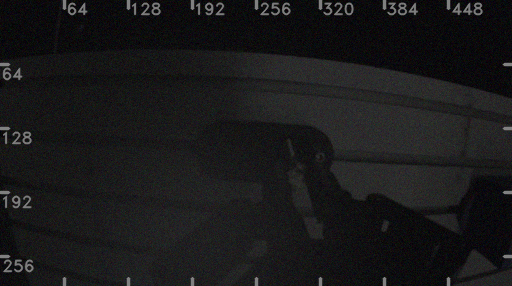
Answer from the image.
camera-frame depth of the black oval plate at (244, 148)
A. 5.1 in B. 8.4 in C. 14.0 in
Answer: B
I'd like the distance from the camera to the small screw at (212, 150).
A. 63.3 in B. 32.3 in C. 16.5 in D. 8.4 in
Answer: D
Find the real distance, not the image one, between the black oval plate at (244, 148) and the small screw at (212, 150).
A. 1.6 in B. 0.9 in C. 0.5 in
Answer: B
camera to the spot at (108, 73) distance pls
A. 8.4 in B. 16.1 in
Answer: A
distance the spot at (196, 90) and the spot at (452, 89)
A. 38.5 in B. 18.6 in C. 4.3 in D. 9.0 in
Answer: D
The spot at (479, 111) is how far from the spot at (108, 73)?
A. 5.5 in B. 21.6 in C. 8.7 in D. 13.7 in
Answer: D
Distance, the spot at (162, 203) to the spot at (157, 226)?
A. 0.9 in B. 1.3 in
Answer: A
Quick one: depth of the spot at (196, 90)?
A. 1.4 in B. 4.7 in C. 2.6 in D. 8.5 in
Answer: D
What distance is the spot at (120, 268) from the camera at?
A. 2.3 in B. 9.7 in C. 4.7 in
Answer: B
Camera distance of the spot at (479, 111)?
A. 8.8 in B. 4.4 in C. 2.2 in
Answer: A
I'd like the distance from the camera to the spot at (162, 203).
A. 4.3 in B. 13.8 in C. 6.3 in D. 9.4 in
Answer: D
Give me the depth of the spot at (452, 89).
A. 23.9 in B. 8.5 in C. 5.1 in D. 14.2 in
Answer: B
